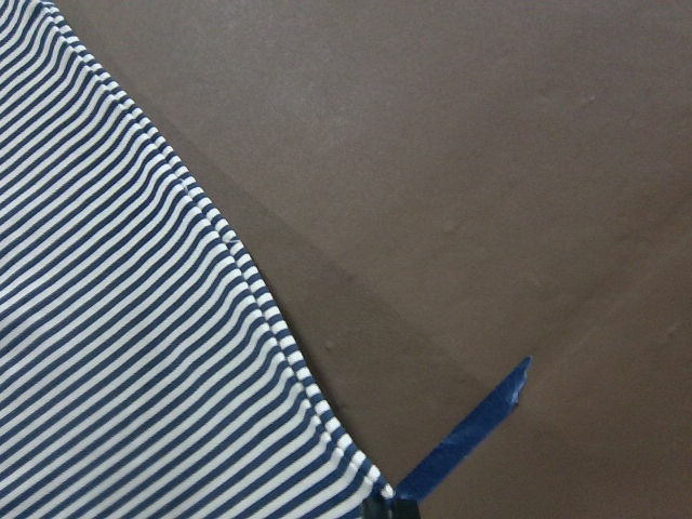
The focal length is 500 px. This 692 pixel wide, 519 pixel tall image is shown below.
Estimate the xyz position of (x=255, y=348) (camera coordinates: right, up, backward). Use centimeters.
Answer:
(-3.6, -3.5, -19.4)

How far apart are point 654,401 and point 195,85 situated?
225 mm

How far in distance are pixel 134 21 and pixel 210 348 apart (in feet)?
0.52

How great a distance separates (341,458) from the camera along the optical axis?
0.588 feet

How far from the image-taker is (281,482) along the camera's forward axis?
0.18 meters

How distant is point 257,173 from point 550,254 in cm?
12.3

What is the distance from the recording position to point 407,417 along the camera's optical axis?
0.19m

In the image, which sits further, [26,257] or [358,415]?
[26,257]

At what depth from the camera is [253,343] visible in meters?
0.20

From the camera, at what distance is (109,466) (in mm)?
198

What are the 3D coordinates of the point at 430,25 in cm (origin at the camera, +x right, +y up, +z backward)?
(3.5, 9.8, -21.2)

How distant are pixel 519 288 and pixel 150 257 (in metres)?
0.15

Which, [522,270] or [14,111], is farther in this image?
[14,111]

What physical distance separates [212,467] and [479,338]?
0.372 ft

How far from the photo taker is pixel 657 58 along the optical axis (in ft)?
0.64

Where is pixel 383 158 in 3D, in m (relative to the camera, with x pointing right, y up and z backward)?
(0.015, 0.041, -0.207)

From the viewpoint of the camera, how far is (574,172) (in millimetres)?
194

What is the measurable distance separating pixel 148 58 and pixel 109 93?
0.95 inches

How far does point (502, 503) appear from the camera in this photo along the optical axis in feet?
0.60

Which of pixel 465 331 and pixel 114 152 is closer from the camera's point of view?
pixel 465 331

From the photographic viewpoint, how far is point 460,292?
0.19 meters
